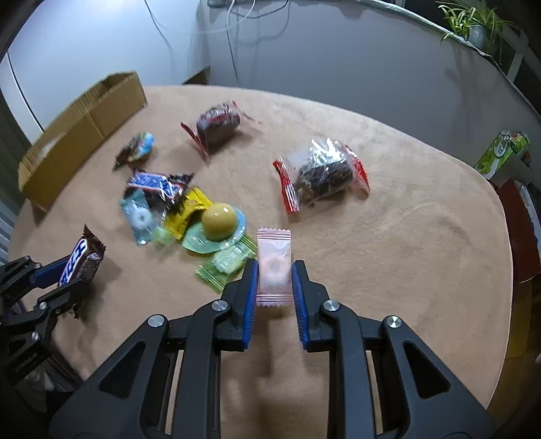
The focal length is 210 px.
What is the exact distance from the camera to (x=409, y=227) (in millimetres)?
160

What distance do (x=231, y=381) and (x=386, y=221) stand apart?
0.577 feet

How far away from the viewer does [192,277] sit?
14.0 centimetres

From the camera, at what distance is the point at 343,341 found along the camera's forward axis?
59 mm

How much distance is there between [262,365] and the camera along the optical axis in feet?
0.36

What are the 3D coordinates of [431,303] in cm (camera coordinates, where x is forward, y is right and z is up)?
(12.4, 13.3, -7.5)

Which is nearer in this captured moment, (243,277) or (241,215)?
(243,277)

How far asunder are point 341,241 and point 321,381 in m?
0.11

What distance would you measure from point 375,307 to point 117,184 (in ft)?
0.91

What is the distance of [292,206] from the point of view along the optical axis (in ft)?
0.52

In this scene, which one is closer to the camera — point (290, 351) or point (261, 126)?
point (290, 351)

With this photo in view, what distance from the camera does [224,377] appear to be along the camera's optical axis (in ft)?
0.34

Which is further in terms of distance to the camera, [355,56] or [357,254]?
[355,56]

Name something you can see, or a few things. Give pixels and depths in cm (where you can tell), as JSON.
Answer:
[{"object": "green carton", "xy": [500, 152]}, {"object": "small pink candy packet", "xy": [274, 267], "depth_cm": 12.5}]

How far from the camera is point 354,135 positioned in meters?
0.22

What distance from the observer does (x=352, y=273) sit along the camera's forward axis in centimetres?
14.3

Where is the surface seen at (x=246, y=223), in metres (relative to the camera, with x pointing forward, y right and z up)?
(0.163, -0.020, -0.008)

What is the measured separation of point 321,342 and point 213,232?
0.357ft
